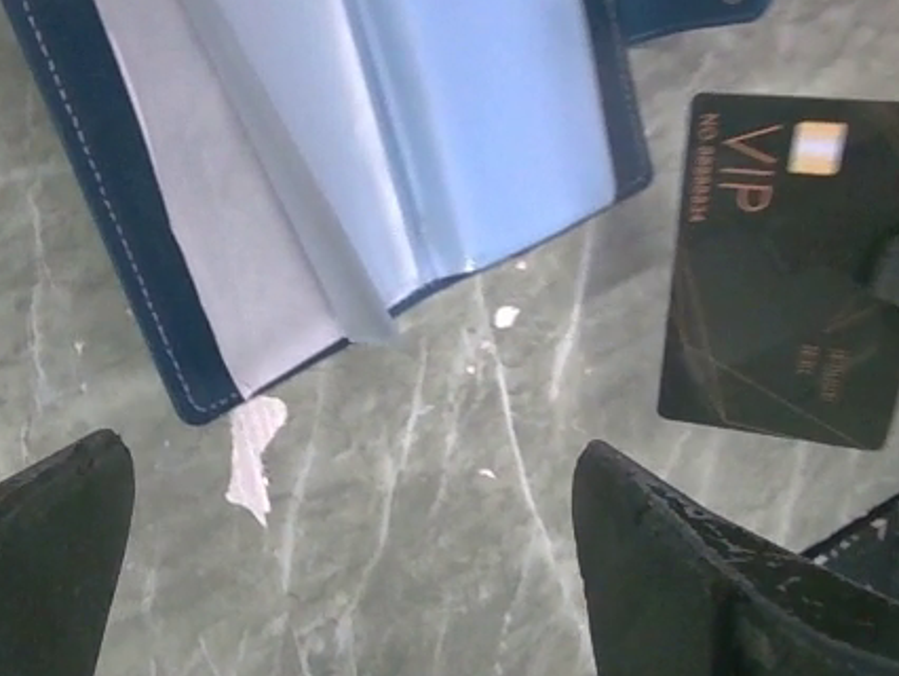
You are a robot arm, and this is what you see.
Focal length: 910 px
the navy card holder near <330, 62> ahead of fingertips along the gripper's pointing direction = 0.10 m
the black VIP credit card near <819, 174> L-R distance from jaws = 0.10 m to the right
fingertips to the black VIP credit card near <819, 174> along approach axis = 0.07 m
